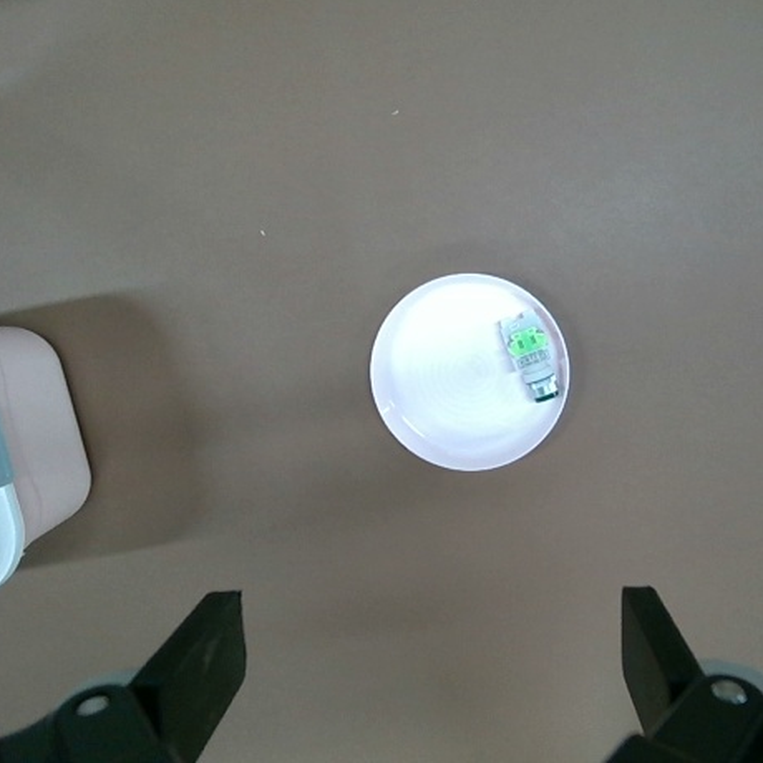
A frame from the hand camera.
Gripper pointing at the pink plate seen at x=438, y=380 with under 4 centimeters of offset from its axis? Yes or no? Yes
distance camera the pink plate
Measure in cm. Close to 60.8 centimeters.
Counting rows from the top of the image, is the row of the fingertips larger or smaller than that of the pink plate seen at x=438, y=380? The row number is larger for the fingertips.
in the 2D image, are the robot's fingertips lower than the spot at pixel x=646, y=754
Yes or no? No.
